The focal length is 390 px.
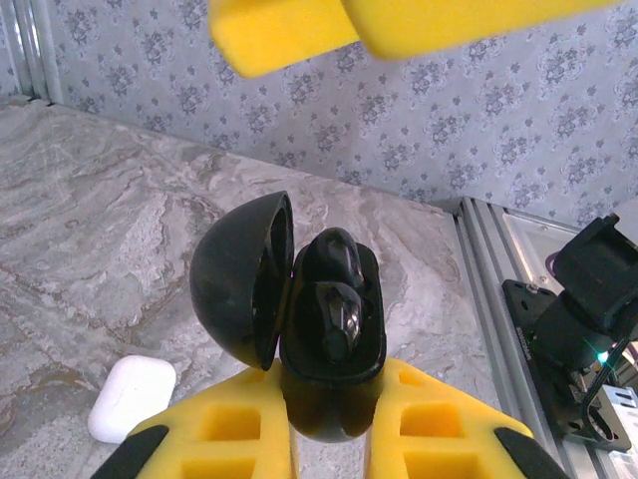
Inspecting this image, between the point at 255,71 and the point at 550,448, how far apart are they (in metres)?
0.378

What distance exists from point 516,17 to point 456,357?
0.369 m

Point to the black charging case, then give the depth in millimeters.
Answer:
[333,407], 68 millimeters

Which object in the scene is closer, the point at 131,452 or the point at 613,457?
the point at 131,452

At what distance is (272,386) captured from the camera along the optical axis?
0.072 metres

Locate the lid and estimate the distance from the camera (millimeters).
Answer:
(239, 284), 65 millimeters

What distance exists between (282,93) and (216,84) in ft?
0.347

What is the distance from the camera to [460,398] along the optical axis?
0.227 ft

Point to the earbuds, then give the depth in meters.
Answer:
(334, 317), 0.069 meters

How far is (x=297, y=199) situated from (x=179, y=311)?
0.791ft

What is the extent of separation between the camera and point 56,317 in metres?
0.309

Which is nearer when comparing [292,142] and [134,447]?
[134,447]

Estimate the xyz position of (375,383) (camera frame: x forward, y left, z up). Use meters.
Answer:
(0.069, -0.009, -0.025)

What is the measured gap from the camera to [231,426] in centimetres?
6.8

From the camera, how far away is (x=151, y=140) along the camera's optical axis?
56.2cm

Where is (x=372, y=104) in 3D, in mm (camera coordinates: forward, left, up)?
(601, -75, 209)

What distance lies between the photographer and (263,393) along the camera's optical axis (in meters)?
0.070

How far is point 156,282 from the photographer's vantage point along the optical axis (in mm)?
362

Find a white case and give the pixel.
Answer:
(130,397)

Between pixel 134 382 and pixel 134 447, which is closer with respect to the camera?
pixel 134 447

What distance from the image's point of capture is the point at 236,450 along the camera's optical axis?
0.056m
